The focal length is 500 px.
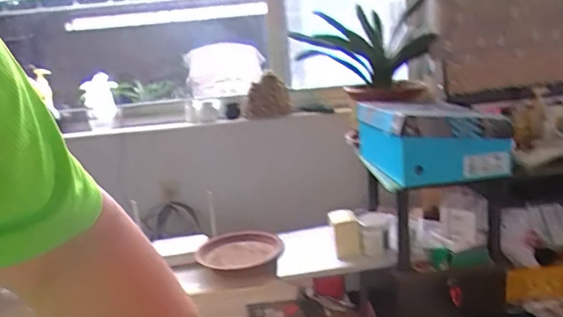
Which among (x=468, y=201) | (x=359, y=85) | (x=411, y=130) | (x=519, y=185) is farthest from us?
(x=359, y=85)

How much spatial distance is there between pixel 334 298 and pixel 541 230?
0.59m

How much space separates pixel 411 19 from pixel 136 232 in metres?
1.36

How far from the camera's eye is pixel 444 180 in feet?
3.46

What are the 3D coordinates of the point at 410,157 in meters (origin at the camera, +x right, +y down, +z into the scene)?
(0.265, -0.002, 1.032)

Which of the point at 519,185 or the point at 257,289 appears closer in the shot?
the point at 519,185

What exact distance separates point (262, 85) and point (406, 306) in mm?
871

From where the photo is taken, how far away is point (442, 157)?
3.400 feet

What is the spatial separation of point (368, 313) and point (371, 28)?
2.641 ft

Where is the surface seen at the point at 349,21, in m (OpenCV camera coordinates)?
(0.184, -0.370, 1.355)

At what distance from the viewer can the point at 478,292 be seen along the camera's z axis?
1.27m

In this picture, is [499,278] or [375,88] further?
[375,88]

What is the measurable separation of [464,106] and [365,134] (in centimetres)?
25.6

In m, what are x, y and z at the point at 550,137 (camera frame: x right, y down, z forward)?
(0.643, -0.051, 1.198)

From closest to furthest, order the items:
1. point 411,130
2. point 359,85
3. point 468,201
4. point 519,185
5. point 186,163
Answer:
1. point 411,130
2. point 519,185
3. point 468,201
4. point 359,85
5. point 186,163

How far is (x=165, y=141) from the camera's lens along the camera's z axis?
1.72 meters

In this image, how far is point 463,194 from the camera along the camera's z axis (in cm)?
126.6

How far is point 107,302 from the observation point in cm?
38.8

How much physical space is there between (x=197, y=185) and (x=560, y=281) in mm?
1100

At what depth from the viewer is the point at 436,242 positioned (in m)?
1.24

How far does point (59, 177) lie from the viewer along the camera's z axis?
0.33 meters

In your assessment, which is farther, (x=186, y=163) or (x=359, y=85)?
(x=186, y=163)

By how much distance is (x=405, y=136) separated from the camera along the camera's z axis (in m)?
1.01
